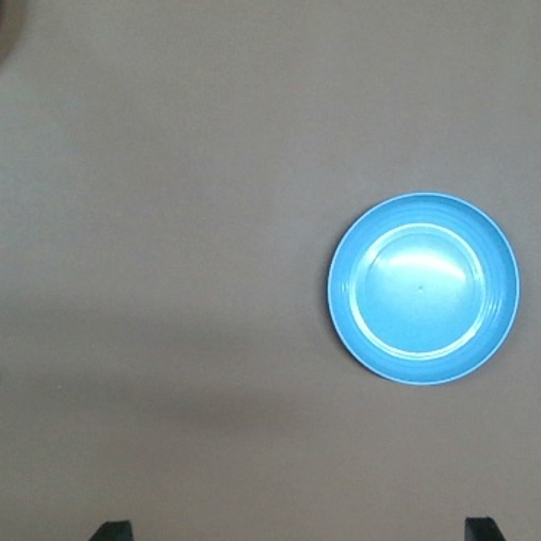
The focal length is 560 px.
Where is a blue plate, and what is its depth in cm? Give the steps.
Position in the image: (424, 273)
Opposite edges: (328, 288), (518, 288)
Span in the image = 518 - 328 = 190 px
Physical span: about 19.7 cm
Distance from the camera = focal length * physical span / span in the image = 560 * 19.7 / 190 = 58.1 cm
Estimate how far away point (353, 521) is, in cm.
61.7
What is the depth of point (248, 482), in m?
0.61
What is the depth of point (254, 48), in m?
0.57
